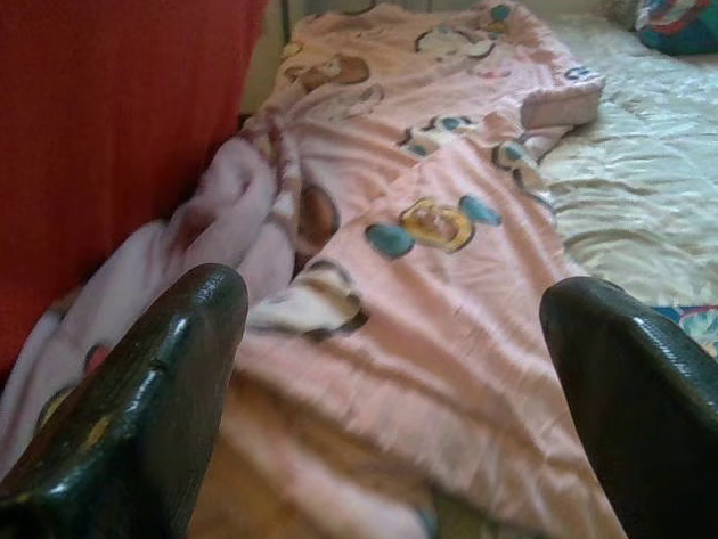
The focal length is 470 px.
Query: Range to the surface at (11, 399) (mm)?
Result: 300
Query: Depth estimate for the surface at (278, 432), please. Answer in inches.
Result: 11.0
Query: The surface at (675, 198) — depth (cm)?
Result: 61.2
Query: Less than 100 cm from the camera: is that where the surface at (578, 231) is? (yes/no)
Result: yes
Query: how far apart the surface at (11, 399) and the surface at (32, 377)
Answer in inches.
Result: 0.7
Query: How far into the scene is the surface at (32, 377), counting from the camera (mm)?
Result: 313
